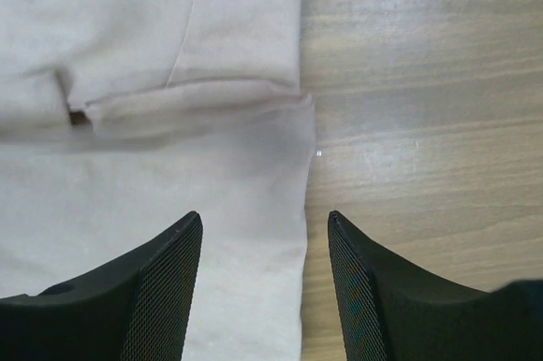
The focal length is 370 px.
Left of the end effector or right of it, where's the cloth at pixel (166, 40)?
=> left
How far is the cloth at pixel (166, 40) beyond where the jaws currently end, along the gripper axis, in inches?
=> 3.4 in
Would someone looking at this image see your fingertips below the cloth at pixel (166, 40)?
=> yes
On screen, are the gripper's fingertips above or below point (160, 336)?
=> above
